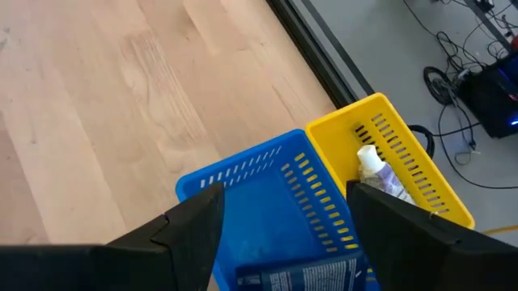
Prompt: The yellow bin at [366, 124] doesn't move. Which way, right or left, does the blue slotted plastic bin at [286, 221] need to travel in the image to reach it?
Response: Right.

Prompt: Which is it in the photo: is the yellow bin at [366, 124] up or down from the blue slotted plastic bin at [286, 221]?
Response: Up.

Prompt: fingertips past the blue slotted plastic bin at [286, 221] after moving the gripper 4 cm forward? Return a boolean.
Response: False

